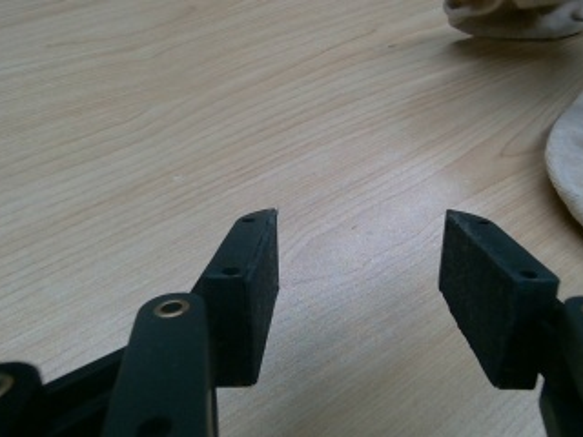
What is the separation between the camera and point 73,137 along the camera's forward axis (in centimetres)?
21.1

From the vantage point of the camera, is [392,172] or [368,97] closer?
[392,172]

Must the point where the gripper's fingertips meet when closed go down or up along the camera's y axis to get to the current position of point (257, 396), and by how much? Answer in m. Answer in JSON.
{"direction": "down", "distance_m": 0.052}

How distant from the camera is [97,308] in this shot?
15.5 centimetres

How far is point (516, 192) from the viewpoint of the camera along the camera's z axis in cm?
17.8

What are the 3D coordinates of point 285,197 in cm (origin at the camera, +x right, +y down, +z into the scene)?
(-0.2, -1.0, 18.2)

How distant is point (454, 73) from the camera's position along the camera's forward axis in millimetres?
232

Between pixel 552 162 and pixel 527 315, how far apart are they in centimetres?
13.5

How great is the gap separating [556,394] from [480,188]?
0.433ft

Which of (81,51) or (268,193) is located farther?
(81,51)

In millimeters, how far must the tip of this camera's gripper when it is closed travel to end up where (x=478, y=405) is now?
72

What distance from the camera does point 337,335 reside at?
14.3 centimetres

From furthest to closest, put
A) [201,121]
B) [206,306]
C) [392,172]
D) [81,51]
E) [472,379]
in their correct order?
[81,51] → [201,121] → [392,172] → [472,379] → [206,306]

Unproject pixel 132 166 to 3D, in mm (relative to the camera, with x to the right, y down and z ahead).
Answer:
(-76, -25, 197)

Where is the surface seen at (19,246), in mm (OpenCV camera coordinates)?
(-113, 12, 173)

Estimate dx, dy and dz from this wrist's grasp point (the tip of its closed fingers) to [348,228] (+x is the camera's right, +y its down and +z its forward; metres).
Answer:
(0.006, -0.003, 0.058)

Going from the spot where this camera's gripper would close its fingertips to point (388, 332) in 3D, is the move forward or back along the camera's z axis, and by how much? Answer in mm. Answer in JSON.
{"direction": "forward", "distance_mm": 31}

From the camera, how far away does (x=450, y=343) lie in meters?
0.139

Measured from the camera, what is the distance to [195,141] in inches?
8.11

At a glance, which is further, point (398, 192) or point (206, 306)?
point (398, 192)

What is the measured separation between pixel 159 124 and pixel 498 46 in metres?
0.216

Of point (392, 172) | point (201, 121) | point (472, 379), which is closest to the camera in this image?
point (472, 379)

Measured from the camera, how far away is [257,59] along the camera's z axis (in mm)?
246

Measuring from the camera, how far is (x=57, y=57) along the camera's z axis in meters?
0.254

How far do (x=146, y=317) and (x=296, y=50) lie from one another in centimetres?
22.3

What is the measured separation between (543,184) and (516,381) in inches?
5.47

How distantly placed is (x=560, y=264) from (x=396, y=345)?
79 millimetres
